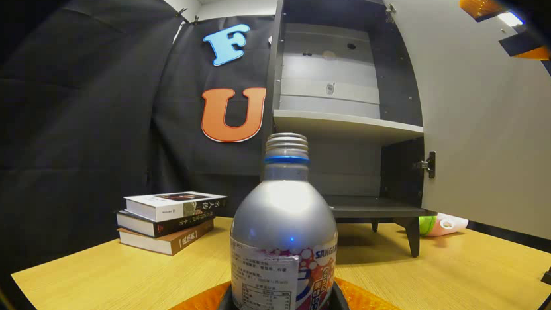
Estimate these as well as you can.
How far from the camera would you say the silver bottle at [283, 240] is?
8.7 centimetres or so.
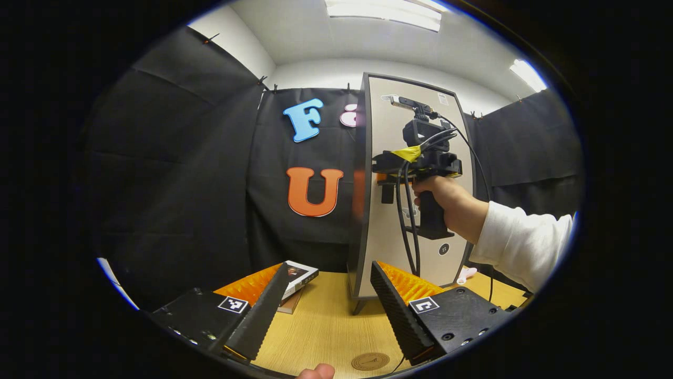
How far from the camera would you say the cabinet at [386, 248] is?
40.6 centimetres or so.
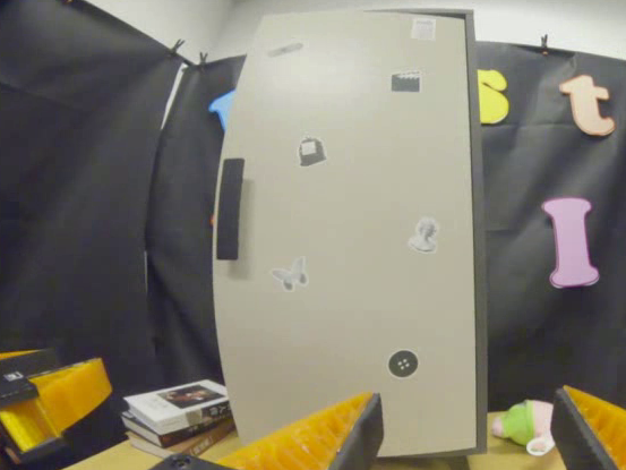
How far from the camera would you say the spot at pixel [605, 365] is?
77.3 centimetres or so.
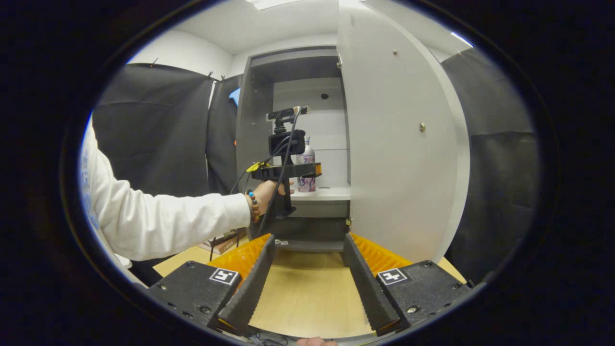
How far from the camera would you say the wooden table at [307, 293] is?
35.0 centimetres or so.
